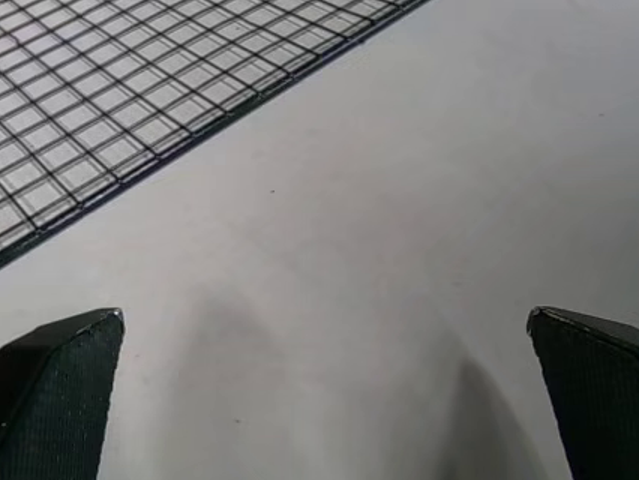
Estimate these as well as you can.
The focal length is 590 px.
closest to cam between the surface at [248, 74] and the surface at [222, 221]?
the surface at [222, 221]
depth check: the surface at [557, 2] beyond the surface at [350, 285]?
yes
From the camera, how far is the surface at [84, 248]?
~14.1 centimeters
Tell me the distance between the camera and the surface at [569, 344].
~9.1 centimeters
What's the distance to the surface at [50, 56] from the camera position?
~19.6 centimeters
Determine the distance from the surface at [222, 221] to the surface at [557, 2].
~13.2 centimeters
